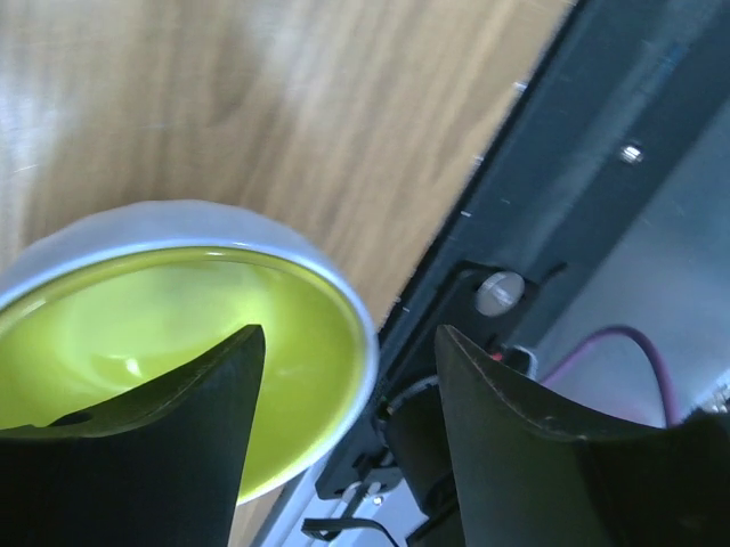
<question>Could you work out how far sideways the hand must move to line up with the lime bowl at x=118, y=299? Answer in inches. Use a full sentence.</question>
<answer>To line the gripper up with the lime bowl at x=118, y=299, it needs to move 3.3 inches to the left.</answer>
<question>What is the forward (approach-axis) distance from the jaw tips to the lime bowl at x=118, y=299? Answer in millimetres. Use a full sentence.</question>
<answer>The fingertips would draw level with the lime bowl at x=118, y=299 after a forward move of 15 millimetres.</answer>
